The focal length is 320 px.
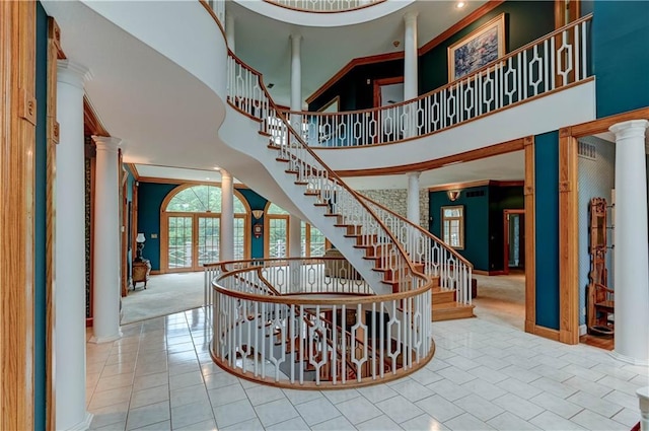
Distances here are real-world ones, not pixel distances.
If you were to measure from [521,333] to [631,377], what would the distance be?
4.42 feet

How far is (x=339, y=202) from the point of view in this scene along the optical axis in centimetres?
542

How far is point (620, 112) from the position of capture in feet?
11.6

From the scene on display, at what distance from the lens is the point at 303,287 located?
25.1 ft

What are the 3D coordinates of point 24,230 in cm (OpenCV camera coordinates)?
(-125, 6, 135)

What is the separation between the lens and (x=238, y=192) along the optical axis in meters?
11.6

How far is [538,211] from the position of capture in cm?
432

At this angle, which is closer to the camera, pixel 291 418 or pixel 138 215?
pixel 291 418

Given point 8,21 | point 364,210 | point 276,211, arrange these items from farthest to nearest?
point 276,211, point 364,210, point 8,21

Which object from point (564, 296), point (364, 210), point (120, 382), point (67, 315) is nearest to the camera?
point (67, 315)

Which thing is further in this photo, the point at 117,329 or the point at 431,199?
the point at 431,199

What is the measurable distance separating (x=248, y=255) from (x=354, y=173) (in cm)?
637

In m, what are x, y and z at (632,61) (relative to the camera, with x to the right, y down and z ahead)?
(3.32, -1.66, 3.50)

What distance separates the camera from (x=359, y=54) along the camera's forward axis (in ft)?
27.3

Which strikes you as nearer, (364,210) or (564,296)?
(564,296)

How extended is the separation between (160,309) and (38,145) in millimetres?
4805

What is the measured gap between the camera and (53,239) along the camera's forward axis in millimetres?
1953

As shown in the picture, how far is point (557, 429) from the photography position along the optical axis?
2330mm

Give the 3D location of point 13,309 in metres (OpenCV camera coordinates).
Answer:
(-1.21, 0.37, 1.26)

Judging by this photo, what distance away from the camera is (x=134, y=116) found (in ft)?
11.7

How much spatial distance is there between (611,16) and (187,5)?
14.8 feet

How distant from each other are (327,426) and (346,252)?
9.97 feet

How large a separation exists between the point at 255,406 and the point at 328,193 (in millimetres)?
3477
